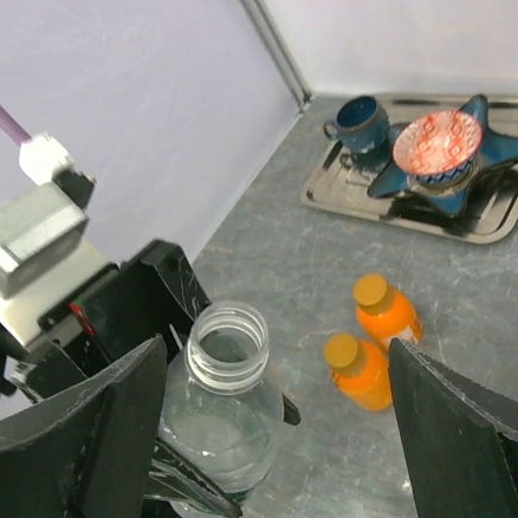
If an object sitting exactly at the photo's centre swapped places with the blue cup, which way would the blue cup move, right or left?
left
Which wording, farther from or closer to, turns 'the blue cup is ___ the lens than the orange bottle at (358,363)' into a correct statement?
farther from
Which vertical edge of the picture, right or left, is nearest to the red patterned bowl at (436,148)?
right
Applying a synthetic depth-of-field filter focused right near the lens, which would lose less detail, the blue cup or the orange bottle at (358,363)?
the orange bottle
